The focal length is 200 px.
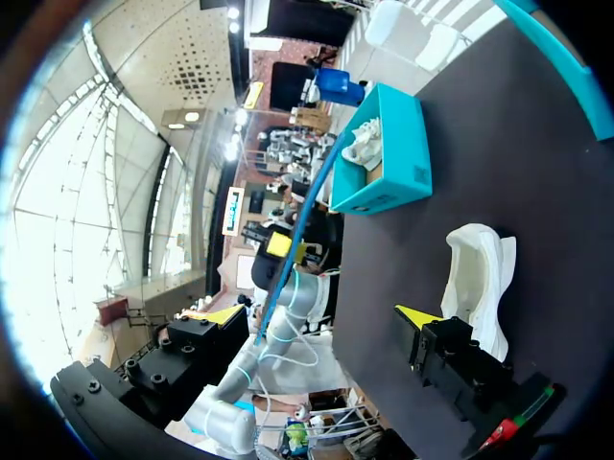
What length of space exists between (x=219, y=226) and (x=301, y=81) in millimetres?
5743

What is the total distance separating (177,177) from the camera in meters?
5.204

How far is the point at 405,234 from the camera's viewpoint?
509 mm

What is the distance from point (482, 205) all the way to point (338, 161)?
0.566 meters

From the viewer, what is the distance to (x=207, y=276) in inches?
267.02

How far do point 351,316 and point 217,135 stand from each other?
6872 mm

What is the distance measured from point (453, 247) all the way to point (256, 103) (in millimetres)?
6771

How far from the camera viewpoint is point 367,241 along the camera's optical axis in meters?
0.719

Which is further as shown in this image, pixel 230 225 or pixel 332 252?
pixel 230 225

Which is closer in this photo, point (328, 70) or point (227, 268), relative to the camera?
point (328, 70)

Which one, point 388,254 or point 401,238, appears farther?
point 388,254

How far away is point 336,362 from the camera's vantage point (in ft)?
2.835

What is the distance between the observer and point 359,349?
65.6 centimetres

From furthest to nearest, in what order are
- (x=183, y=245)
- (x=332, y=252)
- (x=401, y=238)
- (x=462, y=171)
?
(x=183, y=245) → (x=332, y=252) → (x=401, y=238) → (x=462, y=171)

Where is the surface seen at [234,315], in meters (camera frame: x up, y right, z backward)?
(-0.043, -0.046, -0.096)

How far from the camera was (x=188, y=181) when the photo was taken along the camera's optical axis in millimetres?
5532

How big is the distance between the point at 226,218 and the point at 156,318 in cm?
424.3

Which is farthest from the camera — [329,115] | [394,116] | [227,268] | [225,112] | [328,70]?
[227,268]

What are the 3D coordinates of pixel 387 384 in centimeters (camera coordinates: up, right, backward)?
(-43.4, 19.4, -44.7)

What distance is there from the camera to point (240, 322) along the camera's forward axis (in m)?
0.099

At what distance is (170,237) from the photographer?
5.322 meters

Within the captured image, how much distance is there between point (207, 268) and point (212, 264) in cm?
32.2

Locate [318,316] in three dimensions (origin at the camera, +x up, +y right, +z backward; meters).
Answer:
(-0.637, -0.019, -1.499)
